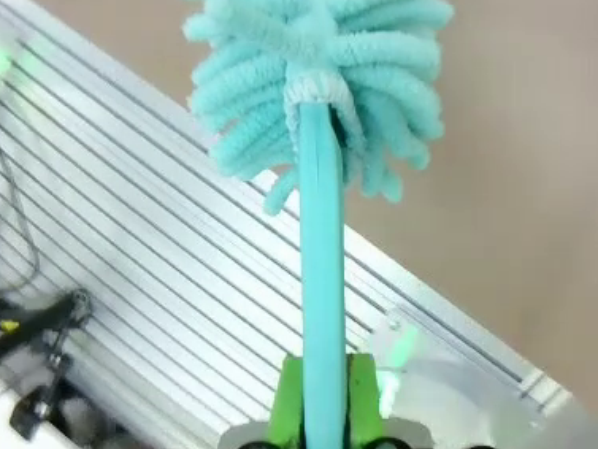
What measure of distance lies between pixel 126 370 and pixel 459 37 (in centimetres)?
62.3

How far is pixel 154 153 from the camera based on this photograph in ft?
2.192

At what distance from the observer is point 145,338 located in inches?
29.35

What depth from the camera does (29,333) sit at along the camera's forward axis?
54.3 centimetres

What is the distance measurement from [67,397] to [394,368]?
19.33 inches

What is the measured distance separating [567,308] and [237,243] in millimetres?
378

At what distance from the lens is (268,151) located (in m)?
0.135

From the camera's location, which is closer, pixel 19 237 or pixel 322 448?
pixel 322 448

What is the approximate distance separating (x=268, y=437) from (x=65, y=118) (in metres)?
0.671

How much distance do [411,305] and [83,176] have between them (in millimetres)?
439

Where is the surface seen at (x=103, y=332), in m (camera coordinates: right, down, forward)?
(-0.274, 0.152, 0.763)

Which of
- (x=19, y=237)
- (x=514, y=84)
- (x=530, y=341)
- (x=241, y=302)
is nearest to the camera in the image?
(x=514, y=84)

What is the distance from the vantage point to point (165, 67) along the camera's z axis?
1.576ft

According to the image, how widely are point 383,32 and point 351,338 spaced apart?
0.572 meters

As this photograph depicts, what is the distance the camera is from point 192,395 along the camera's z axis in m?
0.751

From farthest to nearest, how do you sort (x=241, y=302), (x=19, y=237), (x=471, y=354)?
(x=19, y=237) > (x=241, y=302) > (x=471, y=354)

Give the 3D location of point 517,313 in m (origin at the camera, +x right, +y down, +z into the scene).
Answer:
(0.186, 0.076, 0.459)

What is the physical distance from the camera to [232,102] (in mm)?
127

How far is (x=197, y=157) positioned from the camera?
657 mm

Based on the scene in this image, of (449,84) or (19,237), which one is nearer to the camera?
(449,84)

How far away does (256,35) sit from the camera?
0.114 m

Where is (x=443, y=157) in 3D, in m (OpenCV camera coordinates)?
(0.115, -0.053, 0.442)
